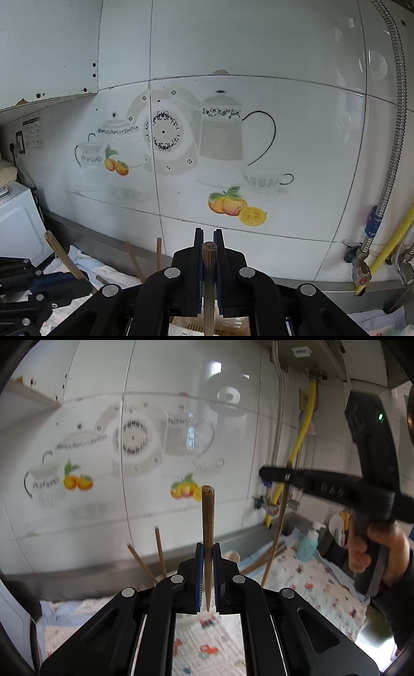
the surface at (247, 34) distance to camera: 23 cm
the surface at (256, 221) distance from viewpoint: 32 cm
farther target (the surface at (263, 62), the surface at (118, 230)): the surface at (118, 230)
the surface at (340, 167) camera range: 25 cm
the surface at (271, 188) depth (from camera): 29 cm
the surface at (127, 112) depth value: 32 cm
